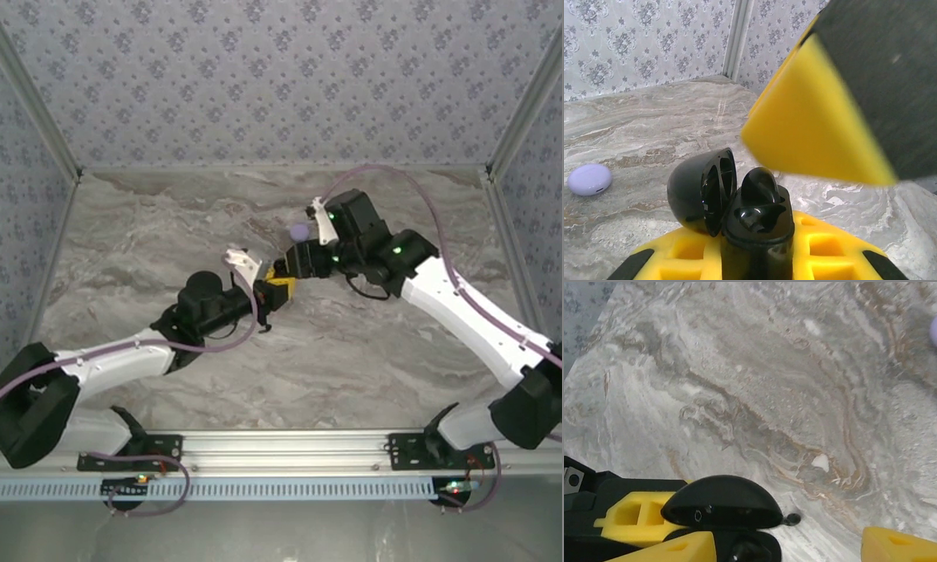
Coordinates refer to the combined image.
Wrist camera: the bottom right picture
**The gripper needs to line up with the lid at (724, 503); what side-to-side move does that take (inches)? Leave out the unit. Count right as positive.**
-0.9

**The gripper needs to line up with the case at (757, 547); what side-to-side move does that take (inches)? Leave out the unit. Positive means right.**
-0.5

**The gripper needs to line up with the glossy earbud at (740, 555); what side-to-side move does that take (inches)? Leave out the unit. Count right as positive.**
-0.7

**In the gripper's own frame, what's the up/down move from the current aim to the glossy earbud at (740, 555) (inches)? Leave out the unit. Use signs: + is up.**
-0.8

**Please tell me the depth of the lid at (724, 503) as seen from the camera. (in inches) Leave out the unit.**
4.3

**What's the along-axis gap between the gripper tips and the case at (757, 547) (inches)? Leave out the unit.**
0.6

